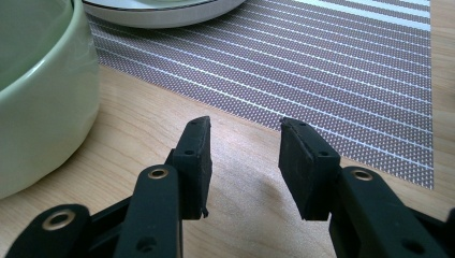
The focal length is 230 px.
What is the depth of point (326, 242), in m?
0.102
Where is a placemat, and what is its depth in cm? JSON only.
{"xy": [321, 61], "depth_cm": 17.2}
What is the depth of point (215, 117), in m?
0.142
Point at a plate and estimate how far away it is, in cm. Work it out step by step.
Position in the image: (140, 13)
Opposite edges: (91, 14), (221, 14)
Size in the image = 221 - 91 = 130 px
Actual size ≈ 9.5 cm
Distance = focal length * actual size / size in the image = 230 * 9.5 / 130 = 16.8 cm
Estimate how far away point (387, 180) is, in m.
0.119
